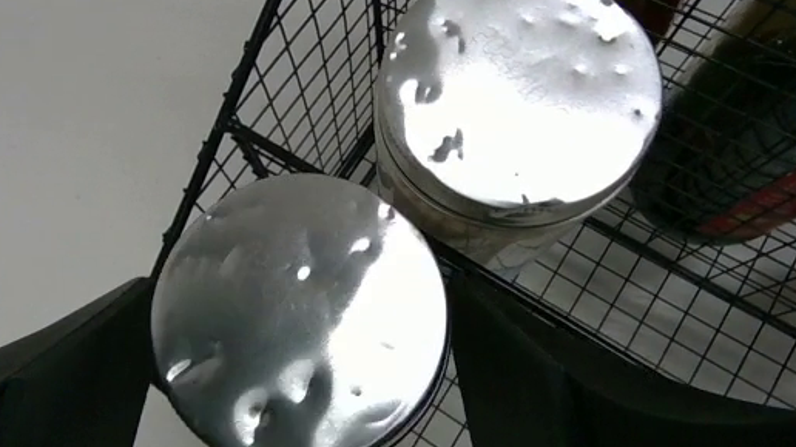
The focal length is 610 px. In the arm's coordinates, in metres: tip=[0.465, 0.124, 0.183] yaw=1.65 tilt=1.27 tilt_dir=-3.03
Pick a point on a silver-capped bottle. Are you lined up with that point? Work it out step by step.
Silver-capped bottle: pixel (301, 322)
Going straight down, the gripper lands at: (304, 288)
Gap right in the image: about 0.006 m
Gap up in the image: about -0.017 m
Image right, in the arm's axes = (cos(yaw), sin(yaw)) = (cos(1.65), sin(1.65)) = (-0.079, 0.997)
Image up, in the arm's axes = (-sin(yaw), cos(yaw)) = (-0.997, -0.079)
Move = gap right * image right + gap up * image up = 0.006 * (-0.079, 0.997) + (-0.017) * (-0.997, -0.079) = (0.016, 0.007) m
Goal = tip + move = (0.465, 0.124) + (0.016, 0.007) = (0.481, 0.131) m
Distance to move = sqrt(0.016^2 + 0.007^2) = 0.017 m
Lined up (within 0.02 m)? 0.017 < 0.02, so yes
